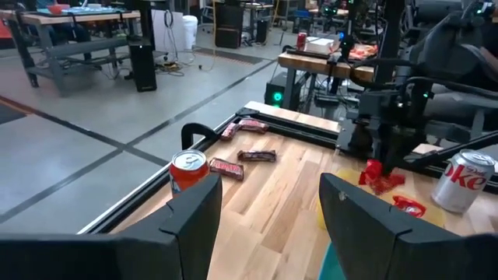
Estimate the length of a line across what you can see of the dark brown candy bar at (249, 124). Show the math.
Physical size ~ 8.6 cm
Opposite edges: (239, 122), (267, 128)
Apparent size = sqrt((267 - 239)**2 + (128 - 122)**2) = 29 px
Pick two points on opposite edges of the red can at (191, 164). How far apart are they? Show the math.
Physical size ~ 6.4 cm
Opposite edges: (170, 178), (204, 157)
Apparent size = sqrt((204 - 170)**2 + (178 - 157)**2) = 40 px
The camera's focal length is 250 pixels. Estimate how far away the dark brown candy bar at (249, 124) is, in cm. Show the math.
Depth = focal length * physical size / apparent size = 250 * 8.6 / 29 = 74.1 cm
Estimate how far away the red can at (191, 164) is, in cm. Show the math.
Depth = focal length * physical size / apparent size = 250 * 6.4 / 40 = 40.0 cm
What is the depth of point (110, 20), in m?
3.40
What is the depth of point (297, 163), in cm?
63.6
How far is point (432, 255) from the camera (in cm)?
4.9
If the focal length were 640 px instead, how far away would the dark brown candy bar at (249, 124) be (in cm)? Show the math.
Depth = focal length * physical size / apparent size = 640 * 8.6 / 29 = 189.8 cm
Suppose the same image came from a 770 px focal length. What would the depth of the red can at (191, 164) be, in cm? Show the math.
Depth = focal length * physical size / apparent size = 770 * 6.4 / 40 = 123.2 cm
